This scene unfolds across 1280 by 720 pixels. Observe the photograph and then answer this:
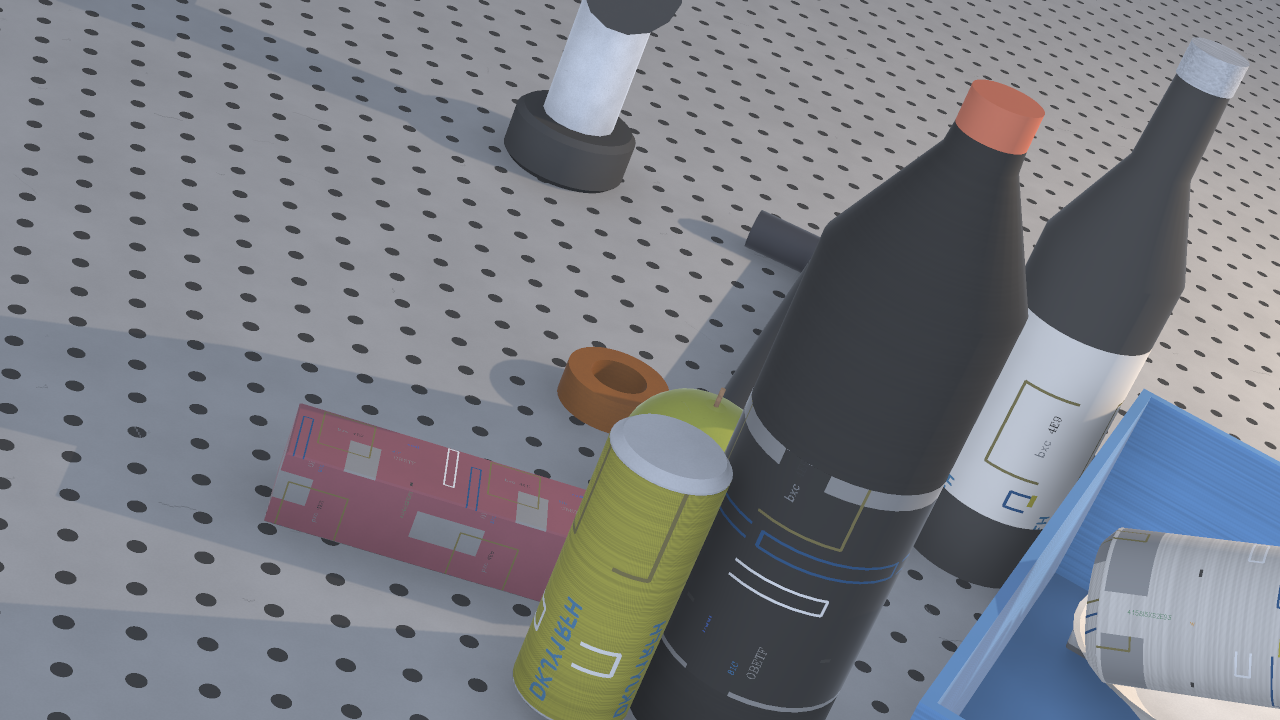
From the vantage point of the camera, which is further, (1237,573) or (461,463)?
(461,463)

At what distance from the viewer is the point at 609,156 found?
1379mm

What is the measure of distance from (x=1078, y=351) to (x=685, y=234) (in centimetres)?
38.0

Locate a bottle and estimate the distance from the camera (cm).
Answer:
(854, 427), 84.0 cm

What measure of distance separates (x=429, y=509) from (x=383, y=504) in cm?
2.1

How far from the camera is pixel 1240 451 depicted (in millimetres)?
1109

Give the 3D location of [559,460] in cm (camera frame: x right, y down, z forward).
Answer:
(-4.1, 5.1, 109.6)

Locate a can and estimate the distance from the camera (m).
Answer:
(621, 569), 0.868 m

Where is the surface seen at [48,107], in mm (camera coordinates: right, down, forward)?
(-338, -144, 1230)

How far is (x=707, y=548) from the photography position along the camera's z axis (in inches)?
35.23

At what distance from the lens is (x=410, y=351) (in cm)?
113.7

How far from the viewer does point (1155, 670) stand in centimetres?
89.7

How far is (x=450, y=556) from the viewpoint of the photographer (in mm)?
971

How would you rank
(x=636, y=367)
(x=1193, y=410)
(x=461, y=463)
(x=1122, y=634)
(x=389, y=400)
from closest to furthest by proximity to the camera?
(x=1122, y=634), (x=461, y=463), (x=389, y=400), (x=636, y=367), (x=1193, y=410)

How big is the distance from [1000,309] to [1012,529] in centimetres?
31.9

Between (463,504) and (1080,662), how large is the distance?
0.348m

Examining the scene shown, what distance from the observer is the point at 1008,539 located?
1.124m

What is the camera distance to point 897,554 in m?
0.881

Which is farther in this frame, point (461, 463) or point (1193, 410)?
point (1193, 410)
